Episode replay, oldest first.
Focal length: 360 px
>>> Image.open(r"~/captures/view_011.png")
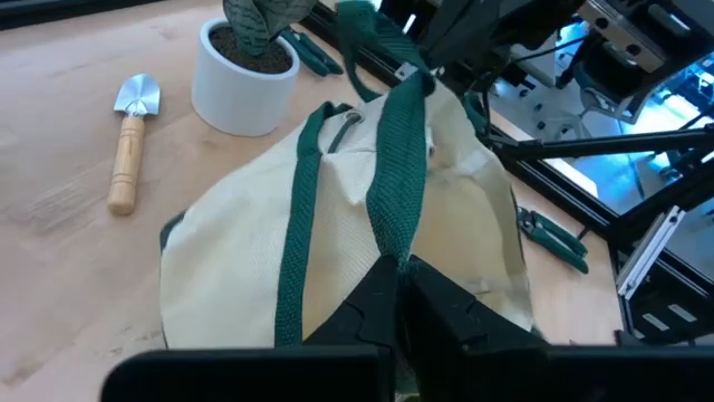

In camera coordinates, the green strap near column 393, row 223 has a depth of 0.111 m.
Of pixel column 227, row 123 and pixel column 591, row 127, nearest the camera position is pixel column 227, row 123.
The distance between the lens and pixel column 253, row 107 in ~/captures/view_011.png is 0.343 m.
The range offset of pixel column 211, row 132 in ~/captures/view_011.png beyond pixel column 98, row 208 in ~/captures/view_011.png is 0.092 m.
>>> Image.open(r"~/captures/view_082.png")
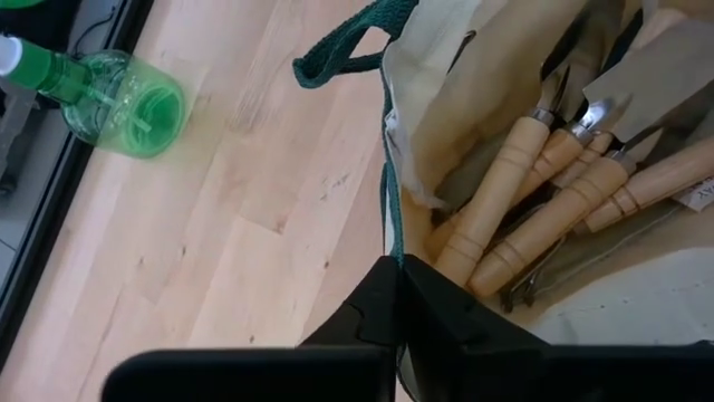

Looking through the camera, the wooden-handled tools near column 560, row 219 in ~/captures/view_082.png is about 0.170 m away.
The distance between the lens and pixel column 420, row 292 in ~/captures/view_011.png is 0.081 m.
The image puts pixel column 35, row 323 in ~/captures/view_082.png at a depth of 0.368 m.
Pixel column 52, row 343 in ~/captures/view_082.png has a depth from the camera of 0.354 m.
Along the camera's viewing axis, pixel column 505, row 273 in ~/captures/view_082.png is 0.169 m out.
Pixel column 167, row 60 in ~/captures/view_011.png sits 0.385 m from the camera.
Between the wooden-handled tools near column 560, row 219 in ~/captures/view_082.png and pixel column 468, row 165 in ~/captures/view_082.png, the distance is 0.050 m.
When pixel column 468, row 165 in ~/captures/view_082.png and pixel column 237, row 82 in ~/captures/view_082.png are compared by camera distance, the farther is pixel column 237, row 82 in ~/captures/view_082.png.
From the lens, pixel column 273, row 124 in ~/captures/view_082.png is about 0.301 m away.
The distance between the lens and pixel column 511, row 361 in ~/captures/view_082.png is 0.043 m.
